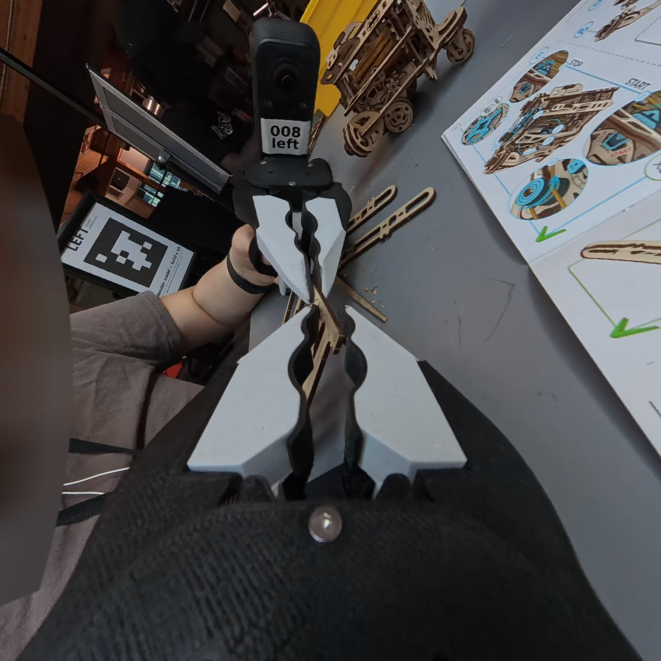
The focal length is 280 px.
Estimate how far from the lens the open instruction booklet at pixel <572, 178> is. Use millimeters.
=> 122 millimeters
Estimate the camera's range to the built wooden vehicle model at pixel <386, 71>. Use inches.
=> 9.6 inches
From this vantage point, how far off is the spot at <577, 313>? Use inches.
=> 4.0 inches
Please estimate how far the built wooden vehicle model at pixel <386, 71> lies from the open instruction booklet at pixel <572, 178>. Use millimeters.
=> 210 millimeters
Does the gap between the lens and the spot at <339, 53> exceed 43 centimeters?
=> no
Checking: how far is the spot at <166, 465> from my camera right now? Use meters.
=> 0.064 meters
